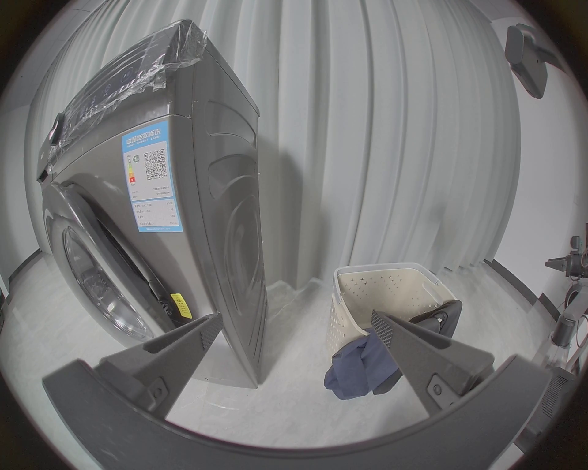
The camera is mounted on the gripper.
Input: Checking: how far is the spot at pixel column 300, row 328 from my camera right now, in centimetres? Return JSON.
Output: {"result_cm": 65.9}
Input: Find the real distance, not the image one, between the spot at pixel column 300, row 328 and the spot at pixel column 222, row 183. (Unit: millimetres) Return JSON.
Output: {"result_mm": 680}
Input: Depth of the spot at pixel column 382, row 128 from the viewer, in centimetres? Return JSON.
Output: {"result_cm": 56.9}
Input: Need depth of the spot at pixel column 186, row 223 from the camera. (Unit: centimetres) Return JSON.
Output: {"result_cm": 14.4}
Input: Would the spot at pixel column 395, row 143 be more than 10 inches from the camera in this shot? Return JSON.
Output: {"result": true}
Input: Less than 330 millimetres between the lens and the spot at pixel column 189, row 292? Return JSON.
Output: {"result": true}
